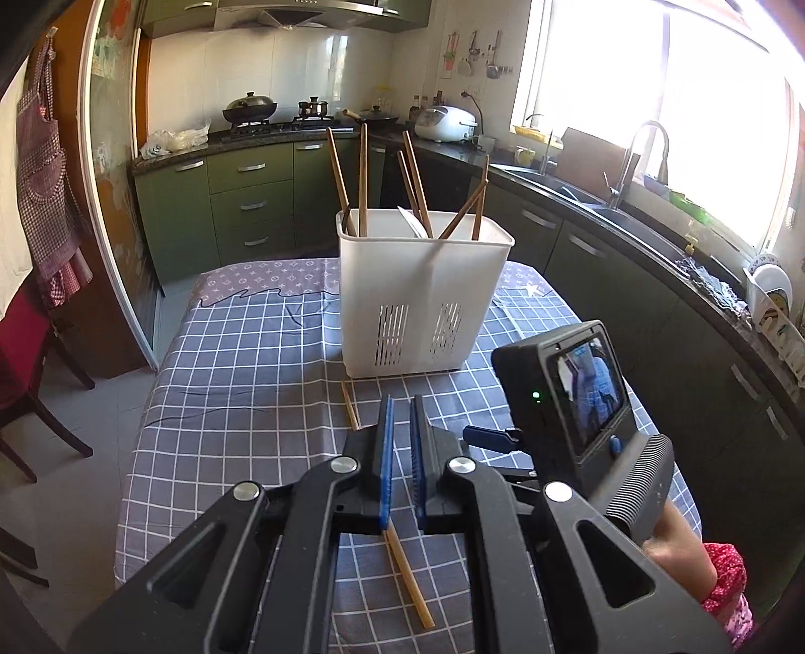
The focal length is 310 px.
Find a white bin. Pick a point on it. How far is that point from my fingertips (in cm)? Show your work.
Where the fingertips would meet: at (399, 410), depth ≈ 13.1 cm
White bin: at (415, 298), depth ≈ 25.6 cm
Ahead = object depth − fingertip depth = 25.6 − 13.1 = 12.5 cm
Right of the fingertips ≈ 1.3 cm
Down from the fingertips ≈ -6.0 cm
Total distance = √(ahead² + right² + down²) = √(12.5² + 1.3² + (-6.0)²) = 13.9 cm
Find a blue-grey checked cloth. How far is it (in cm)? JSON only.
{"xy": [247, 400], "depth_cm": 27.5}
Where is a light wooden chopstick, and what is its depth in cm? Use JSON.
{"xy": [412, 582], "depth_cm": 17.0}
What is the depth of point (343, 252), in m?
0.22
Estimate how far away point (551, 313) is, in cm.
45.4
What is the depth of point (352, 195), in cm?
175.1
